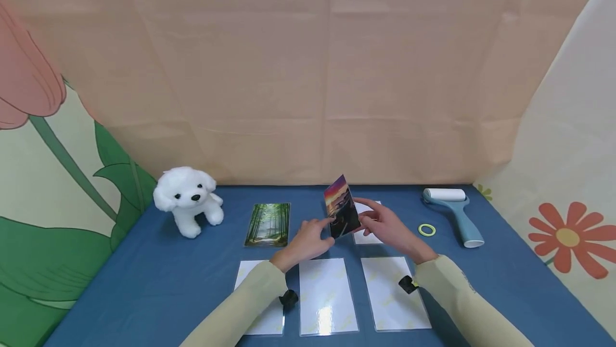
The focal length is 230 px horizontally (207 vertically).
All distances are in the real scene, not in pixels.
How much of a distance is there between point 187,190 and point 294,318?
0.356 metres

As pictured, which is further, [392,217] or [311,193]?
[311,193]

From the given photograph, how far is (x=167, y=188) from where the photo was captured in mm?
480

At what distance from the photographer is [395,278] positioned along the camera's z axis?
49.6cm

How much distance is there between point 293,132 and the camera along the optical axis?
576mm

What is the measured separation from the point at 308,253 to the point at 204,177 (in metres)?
0.306

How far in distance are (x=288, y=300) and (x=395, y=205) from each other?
1.425 ft

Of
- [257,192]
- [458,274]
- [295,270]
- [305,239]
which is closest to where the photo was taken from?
[458,274]

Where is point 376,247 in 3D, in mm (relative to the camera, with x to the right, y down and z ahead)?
(157, 199, 554)

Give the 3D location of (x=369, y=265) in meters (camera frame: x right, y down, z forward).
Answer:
(0.130, 0.233, 0.520)

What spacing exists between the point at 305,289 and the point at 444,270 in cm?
26.8

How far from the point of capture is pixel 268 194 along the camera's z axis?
27.56 inches

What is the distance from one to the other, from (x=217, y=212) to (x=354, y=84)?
0.487 metres

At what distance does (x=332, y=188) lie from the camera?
603mm

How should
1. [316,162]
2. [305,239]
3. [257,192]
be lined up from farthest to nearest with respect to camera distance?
[257,192] > [316,162] > [305,239]

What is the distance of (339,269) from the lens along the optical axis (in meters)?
0.514

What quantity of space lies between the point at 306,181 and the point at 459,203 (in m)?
0.436

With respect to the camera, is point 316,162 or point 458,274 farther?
point 316,162

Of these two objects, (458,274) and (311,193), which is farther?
(311,193)

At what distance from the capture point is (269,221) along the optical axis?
62.2cm

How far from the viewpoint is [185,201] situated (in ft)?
1.604

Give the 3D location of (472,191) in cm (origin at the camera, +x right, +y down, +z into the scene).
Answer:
(52.5, 6.5, 74.9)

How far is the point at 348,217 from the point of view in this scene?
1.751 ft
